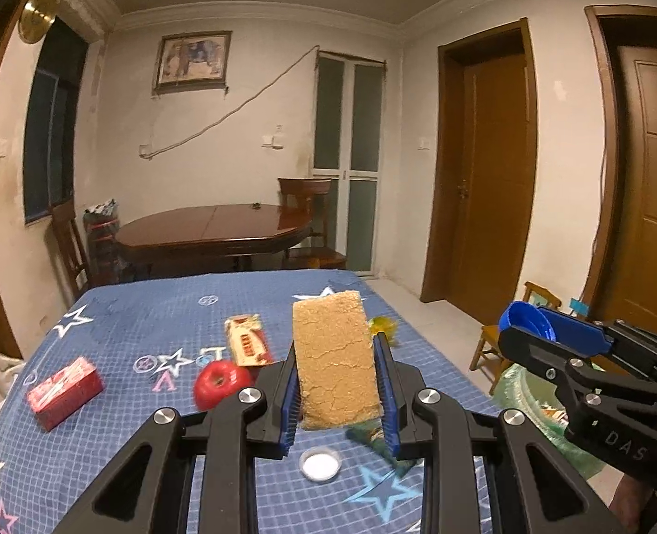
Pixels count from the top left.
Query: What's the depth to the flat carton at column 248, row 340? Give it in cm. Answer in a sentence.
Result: The flat carton at column 248, row 340 is at a depth of 41.0 cm.
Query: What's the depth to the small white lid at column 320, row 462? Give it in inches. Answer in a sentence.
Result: The camera is separated from the small white lid at column 320, row 462 by 9.6 in.
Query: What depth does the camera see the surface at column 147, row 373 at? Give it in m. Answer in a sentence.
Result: From where the picture was taken, the surface at column 147, row 373 is about 0.341 m away.
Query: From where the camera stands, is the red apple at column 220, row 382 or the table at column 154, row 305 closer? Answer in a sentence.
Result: Of the table at column 154, row 305 and the red apple at column 220, row 382, the one nearer the lens is the red apple.
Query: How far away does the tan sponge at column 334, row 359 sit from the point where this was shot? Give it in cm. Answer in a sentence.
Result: The tan sponge at column 334, row 359 is at a depth of 9.0 cm.
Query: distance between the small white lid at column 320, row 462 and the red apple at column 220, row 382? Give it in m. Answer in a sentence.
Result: Measured in 3D, the distance from the small white lid at column 320, row 462 to the red apple at column 220, row 382 is 0.136 m.
